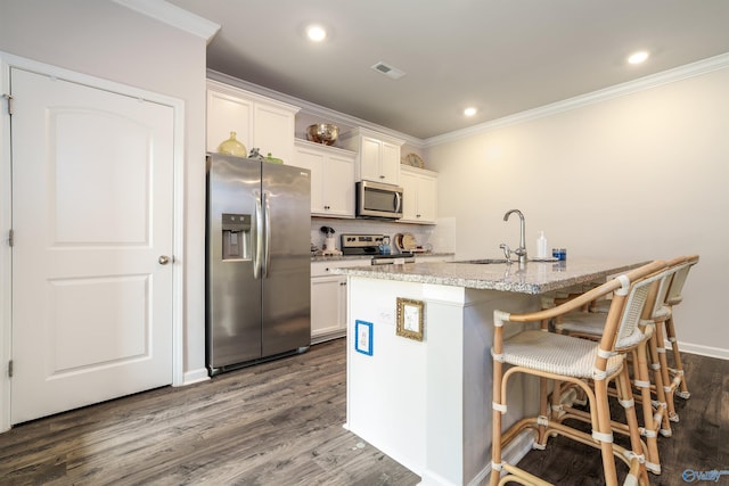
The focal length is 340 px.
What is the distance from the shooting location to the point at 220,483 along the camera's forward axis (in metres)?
1.46

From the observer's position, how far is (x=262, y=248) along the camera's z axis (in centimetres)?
281

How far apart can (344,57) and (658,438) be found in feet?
11.0

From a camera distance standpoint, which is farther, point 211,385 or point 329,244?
point 329,244

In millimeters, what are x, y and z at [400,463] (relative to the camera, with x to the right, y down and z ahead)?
(168, 1032, 1596)

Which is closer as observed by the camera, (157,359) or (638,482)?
(638,482)

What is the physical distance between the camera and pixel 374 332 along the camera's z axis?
68.0 inches

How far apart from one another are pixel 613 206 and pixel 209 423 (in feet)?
13.4

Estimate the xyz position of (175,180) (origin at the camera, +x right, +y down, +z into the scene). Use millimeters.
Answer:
(-1342, -446, 2432)

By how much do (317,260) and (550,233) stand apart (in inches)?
108

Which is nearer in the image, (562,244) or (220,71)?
(220,71)

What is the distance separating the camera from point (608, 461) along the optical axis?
1.12 metres

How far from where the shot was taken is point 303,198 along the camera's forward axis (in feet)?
10.2

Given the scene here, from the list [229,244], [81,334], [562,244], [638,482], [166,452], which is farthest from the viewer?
[562,244]

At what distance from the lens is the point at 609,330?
3.67 feet

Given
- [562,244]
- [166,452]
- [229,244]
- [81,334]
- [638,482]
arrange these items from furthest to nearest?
[562,244], [229,244], [81,334], [166,452], [638,482]

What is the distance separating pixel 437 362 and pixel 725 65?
12.5 ft

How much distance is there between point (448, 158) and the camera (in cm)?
508

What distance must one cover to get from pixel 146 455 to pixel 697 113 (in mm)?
4851

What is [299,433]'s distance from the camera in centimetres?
185

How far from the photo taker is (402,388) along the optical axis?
1.59 m

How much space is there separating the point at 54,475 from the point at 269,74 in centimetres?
320

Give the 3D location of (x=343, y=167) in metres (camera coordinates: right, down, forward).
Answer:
(-0.25, -0.89, 4.06)
